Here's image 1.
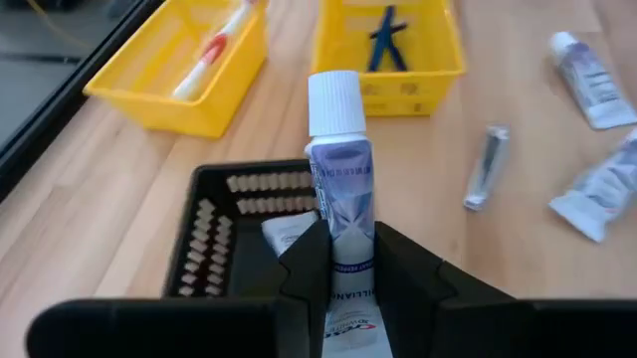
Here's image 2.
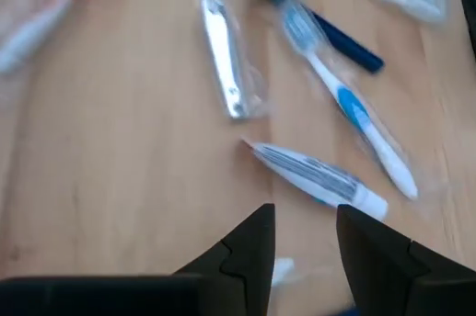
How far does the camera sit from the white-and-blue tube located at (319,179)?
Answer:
around 17.3 cm
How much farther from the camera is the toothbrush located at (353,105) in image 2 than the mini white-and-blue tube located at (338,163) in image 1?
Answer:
11.8 cm
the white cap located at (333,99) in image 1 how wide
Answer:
around 1.6 cm
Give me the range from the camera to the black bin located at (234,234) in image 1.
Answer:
around 23.3 cm
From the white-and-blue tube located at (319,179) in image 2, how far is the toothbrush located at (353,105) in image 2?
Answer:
around 6.5 cm
